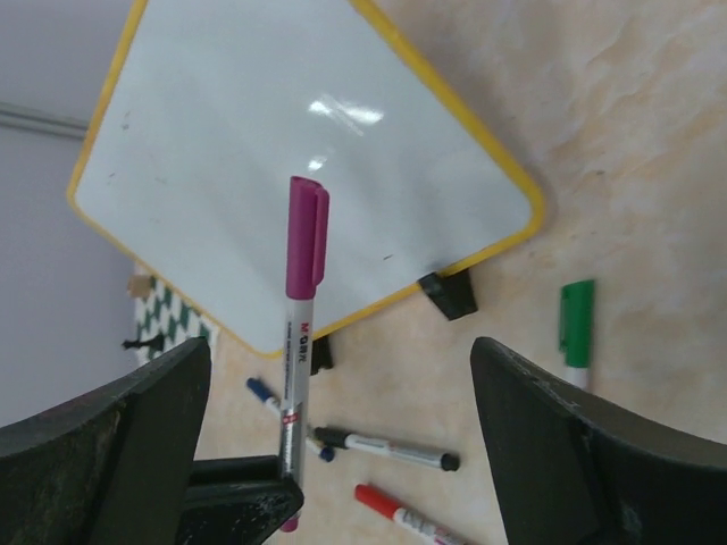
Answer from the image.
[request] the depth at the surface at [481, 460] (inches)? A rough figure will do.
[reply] About 11 in.
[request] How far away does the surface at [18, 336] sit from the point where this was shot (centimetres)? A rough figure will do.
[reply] About 77 cm.
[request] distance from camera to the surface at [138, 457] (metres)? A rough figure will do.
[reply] About 0.09 m.
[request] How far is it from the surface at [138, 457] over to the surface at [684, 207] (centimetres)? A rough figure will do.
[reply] About 22 cm.
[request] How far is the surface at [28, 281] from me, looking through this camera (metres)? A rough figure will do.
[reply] About 0.80 m.
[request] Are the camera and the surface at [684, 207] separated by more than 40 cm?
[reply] No.
